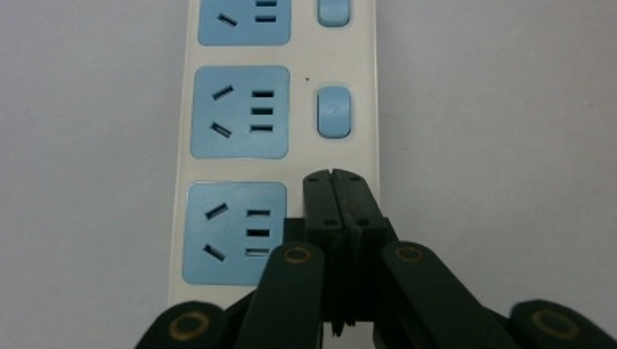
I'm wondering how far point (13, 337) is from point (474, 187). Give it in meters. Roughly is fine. 0.20 meters
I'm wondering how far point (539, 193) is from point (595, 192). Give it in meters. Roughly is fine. 0.02 meters
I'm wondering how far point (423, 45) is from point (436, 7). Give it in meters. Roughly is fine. 0.02 meters
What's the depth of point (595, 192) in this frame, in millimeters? 144 millimeters
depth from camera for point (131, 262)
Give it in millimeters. 144 millimeters
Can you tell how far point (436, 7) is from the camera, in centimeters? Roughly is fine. 16 centimeters
